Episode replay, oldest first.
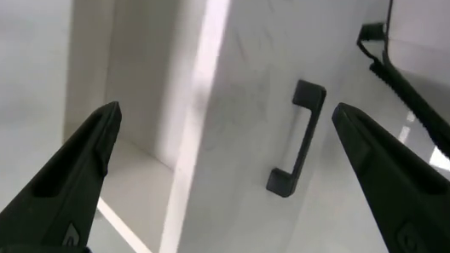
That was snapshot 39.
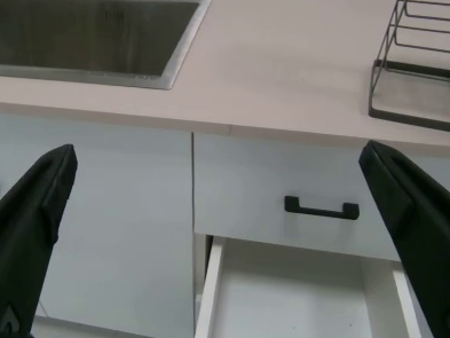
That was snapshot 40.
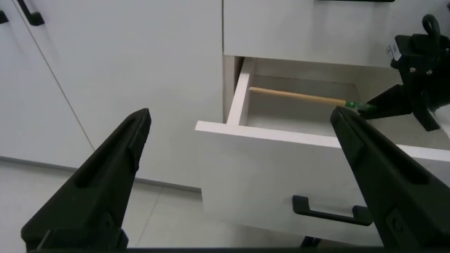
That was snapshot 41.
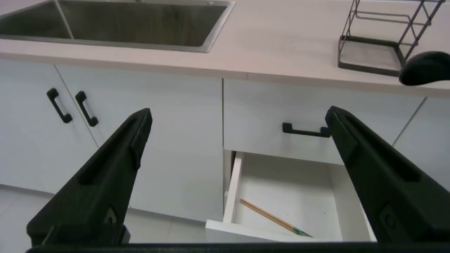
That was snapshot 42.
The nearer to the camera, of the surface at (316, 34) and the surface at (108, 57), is the surface at (108, 57).
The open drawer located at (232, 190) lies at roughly 56 cm from the camera.
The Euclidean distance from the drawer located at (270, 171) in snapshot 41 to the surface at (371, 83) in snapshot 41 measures 42 cm.
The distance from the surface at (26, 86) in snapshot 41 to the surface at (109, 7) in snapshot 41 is 34 cm.
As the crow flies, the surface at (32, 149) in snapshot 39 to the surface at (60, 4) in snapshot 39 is 15 cm.
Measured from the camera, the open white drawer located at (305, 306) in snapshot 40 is 73 cm away.
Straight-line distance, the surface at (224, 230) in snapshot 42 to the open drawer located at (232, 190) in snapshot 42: 12 cm.
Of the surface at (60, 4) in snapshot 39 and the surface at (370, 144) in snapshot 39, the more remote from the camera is the surface at (60, 4) in snapshot 39.
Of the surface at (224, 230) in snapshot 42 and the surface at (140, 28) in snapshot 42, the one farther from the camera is the surface at (140, 28) in snapshot 42.
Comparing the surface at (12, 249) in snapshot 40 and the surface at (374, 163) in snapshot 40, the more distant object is the surface at (374, 163) in snapshot 40.
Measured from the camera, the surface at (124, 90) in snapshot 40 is 51 cm away.
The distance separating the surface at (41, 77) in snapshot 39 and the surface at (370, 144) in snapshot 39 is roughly 29 cm.
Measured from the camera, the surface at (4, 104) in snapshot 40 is 48 cm away.
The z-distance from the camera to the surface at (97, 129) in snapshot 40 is 51 cm.
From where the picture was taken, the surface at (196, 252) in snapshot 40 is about 66 cm away.
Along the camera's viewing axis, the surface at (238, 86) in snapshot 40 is 54 cm out.
